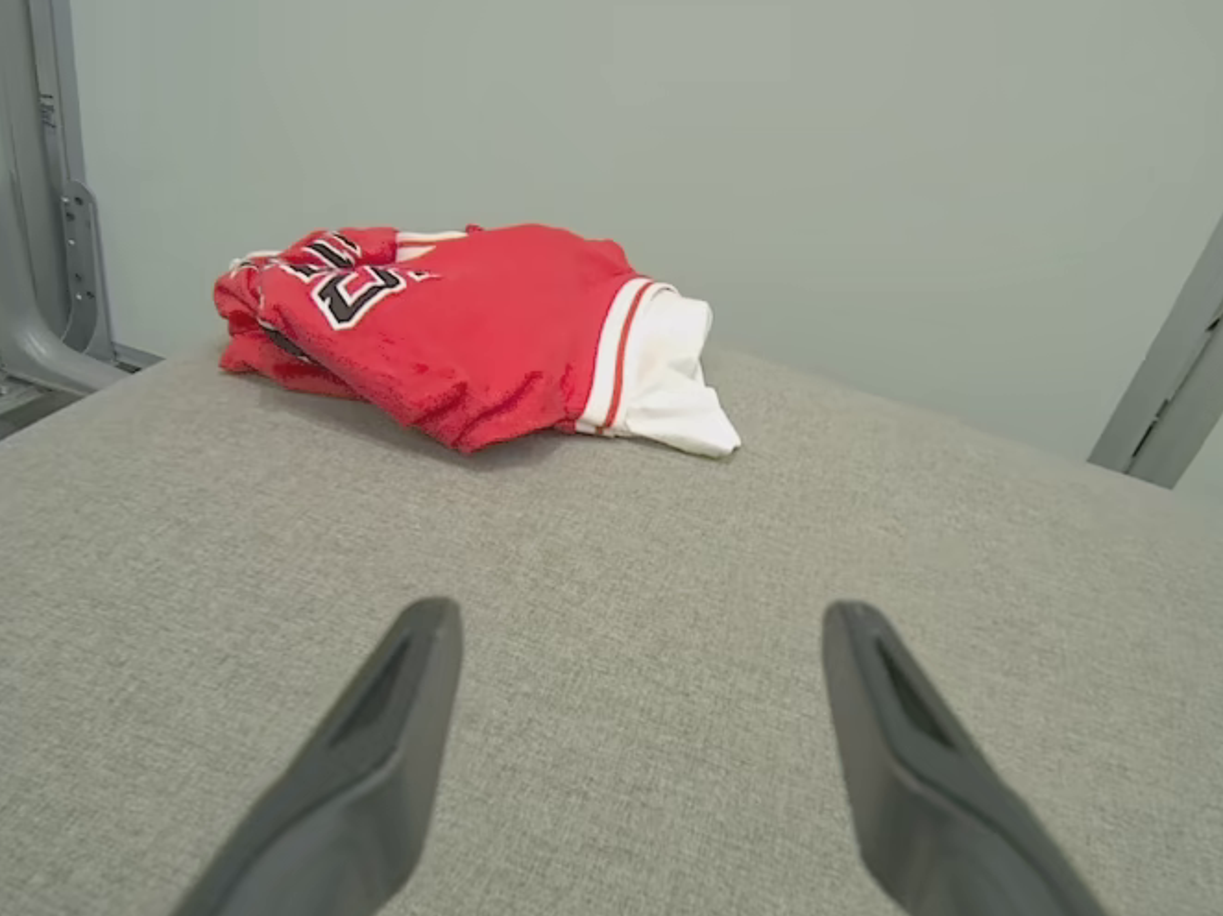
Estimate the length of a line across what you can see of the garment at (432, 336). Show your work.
Real size ≈ 20.4 cm
Edge pixels: (230, 332), (703, 343)
Size in the image = sqrt((703 - 230)^2 + (343 - 332)^2) = 473 px
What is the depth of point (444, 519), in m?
0.30
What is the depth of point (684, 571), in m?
0.30
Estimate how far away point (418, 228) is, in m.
0.81
